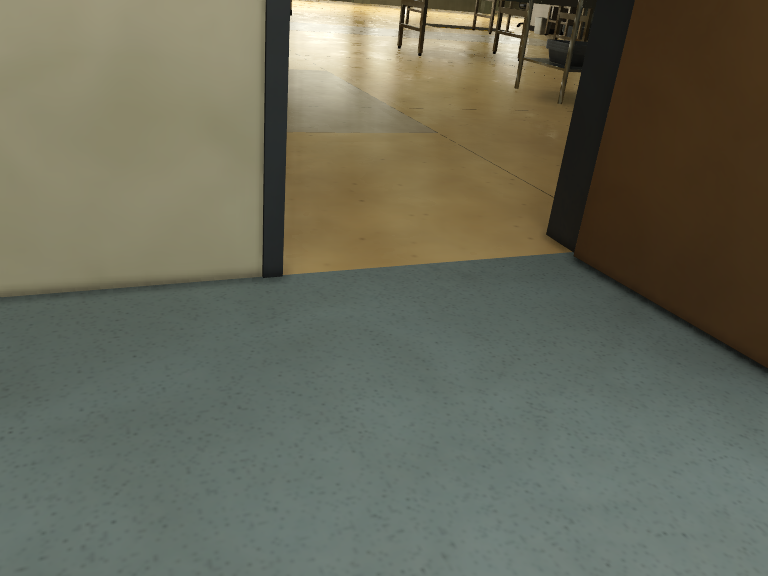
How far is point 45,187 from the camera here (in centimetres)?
158.9

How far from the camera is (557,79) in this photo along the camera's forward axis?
6.695 meters

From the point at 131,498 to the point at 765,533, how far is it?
3.671ft

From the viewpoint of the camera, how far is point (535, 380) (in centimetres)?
154.9

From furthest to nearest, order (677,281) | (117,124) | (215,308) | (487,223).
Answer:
1. (487,223)
2. (677,281)
3. (215,308)
4. (117,124)

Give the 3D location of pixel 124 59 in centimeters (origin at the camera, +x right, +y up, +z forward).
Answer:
(-61.1, 53.8, 153.0)

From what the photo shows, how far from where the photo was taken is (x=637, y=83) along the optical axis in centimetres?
193.3

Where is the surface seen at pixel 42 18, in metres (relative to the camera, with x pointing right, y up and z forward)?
(-0.754, 0.595, 1.435)

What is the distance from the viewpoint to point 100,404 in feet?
4.324

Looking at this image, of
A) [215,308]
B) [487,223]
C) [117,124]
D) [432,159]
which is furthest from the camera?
[432,159]

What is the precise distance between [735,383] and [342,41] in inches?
290.48

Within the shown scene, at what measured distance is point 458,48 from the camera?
8.652 meters

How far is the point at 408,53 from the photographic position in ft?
24.808

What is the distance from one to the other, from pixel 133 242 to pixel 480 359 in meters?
0.961

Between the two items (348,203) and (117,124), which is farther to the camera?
(348,203)

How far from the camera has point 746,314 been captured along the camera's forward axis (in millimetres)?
1714

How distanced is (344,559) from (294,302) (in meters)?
0.873

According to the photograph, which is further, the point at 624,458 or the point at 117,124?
the point at 117,124

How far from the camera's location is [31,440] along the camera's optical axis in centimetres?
120.6

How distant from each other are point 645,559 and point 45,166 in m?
1.538

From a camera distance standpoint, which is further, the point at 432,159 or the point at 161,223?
the point at 432,159

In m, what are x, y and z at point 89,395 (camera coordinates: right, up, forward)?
(-0.608, -0.222, 1.341)

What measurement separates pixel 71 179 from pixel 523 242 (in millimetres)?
1498
